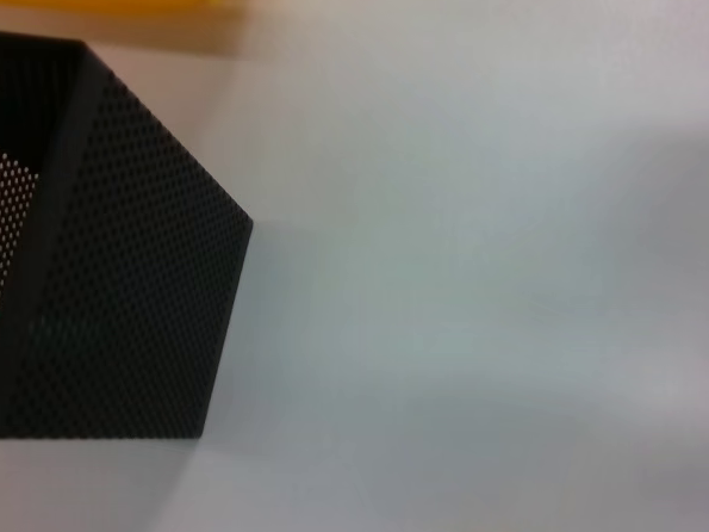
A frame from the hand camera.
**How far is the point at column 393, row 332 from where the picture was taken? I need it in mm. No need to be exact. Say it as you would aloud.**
Two hundred twenty-one millimetres

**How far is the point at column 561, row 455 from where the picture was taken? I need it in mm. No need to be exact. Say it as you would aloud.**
Two hundred five millimetres

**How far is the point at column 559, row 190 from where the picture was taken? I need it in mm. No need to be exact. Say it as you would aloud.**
Two hundred twenty-five millimetres

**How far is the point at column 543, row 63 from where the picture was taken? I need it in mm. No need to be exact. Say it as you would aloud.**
Two hundred thirty-six millimetres

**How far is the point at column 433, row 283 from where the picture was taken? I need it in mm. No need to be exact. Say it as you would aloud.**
Two hundred twenty-three millimetres

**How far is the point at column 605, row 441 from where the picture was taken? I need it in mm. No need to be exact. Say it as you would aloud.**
Two hundred four millimetres

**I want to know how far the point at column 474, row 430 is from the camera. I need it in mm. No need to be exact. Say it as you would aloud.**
Two hundred ten millimetres

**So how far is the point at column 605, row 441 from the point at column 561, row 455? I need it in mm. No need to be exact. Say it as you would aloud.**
Thirteen millimetres

